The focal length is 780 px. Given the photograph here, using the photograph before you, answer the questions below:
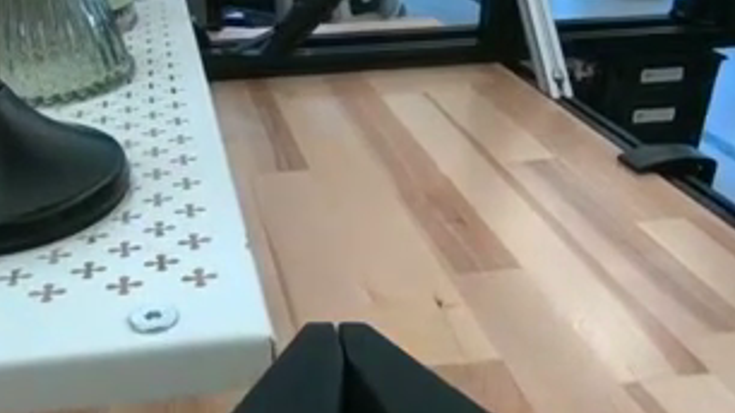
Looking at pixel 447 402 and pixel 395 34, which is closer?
pixel 447 402

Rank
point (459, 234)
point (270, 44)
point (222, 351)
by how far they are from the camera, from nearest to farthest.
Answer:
point (222, 351), point (459, 234), point (270, 44)

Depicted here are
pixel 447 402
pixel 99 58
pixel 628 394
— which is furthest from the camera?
pixel 628 394

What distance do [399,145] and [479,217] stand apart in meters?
0.130

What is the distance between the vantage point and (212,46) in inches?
31.24

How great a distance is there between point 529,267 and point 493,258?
0.021 meters

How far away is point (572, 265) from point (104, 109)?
0.295 metres

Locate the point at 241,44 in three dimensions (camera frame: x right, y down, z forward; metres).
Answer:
(-0.131, -0.165, 0.793)

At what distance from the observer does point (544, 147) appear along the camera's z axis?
62.4cm

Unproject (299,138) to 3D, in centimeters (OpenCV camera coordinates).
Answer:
(-5.7, -5.5, 63.2)

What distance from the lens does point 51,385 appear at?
0.461 feet

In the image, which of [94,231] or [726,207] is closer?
[94,231]

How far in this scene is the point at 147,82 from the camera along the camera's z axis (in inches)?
11.92

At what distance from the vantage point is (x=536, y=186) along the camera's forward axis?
0.559 meters

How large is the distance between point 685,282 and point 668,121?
494 mm

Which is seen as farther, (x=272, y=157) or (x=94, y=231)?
(x=272, y=157)

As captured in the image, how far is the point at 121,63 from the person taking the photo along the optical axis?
0.301 metres

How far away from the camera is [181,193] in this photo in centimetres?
20.3

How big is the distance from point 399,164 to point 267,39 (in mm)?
257

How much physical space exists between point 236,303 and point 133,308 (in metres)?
0.021

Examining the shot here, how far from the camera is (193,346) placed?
14.6 centimetres

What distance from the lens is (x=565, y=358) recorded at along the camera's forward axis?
38.6cm

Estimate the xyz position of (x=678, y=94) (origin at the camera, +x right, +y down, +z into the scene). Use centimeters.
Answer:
(33.0, -11.9, 88.8)
